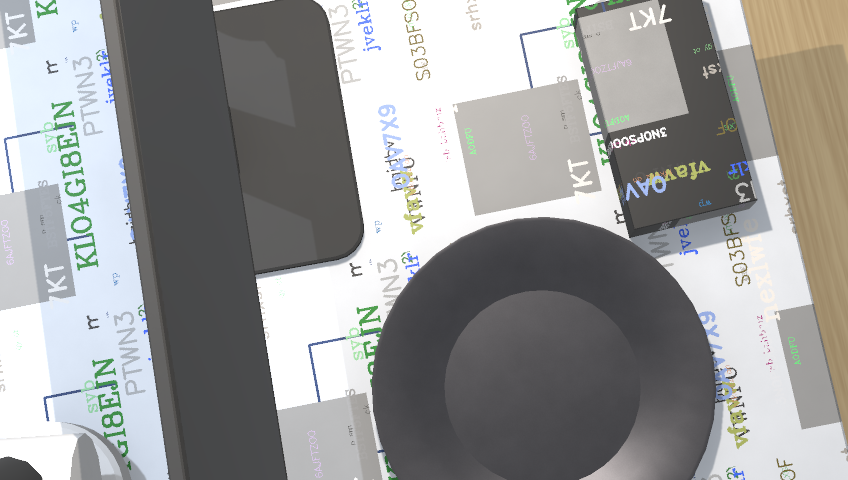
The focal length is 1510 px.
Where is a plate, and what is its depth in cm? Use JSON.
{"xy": [543, 361], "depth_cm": 118.0}
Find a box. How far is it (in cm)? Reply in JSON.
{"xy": [663, 112], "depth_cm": 116.8}
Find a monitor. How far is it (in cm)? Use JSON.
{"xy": [209, 208], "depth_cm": 95.5}
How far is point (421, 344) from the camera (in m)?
1.179
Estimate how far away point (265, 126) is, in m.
1.213
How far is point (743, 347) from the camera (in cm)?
117.9
